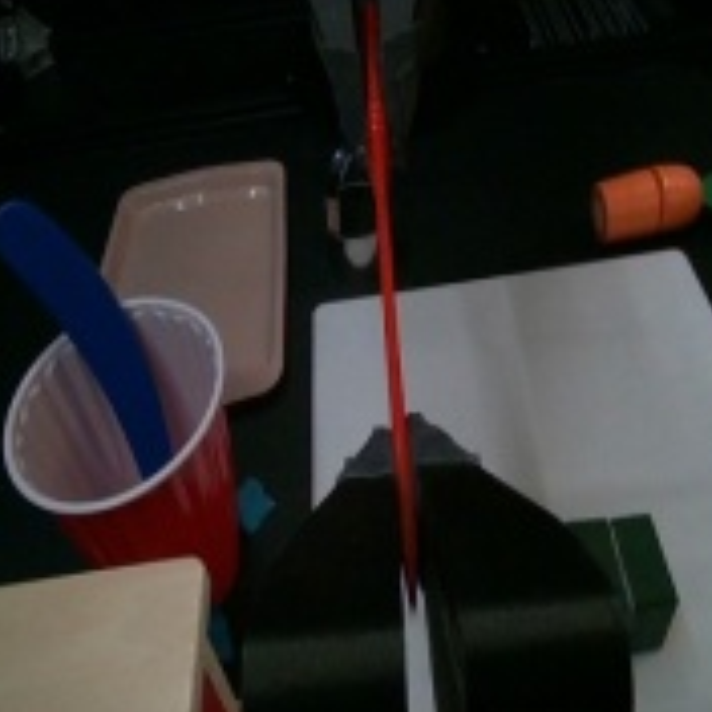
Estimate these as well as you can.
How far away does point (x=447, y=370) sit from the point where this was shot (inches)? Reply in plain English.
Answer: Point (x=447, y=370) lies at roughly 16 inches from the camera.
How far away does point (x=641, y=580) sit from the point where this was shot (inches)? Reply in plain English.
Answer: Point (x=641, y=580) lies at roughly 11 inches from the camera.
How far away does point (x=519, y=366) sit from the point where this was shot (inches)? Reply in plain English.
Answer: Point (x=519, y=366) lies at roughly 16 inches from the camera.
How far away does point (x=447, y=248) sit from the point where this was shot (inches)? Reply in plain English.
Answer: Point (x=447, y=248) lies at roughly 20 inches from the camera.
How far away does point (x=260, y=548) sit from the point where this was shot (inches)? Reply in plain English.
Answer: Point (x=260, y=548) lies at roughly 14 inches from the camera.
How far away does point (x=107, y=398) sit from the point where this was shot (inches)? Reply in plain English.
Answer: Point (x=107, y=398) lies at roughly 12 inches from the camera.
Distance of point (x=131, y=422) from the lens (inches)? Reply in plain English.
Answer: Relative to the camera, point (x=131, y=422) sits at a depth of 13 inches.
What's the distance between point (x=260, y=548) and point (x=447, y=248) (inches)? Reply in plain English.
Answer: Measured in 3D, the distance from point (x=260, y=548) to point (x=447, y=248) is 9 inches.
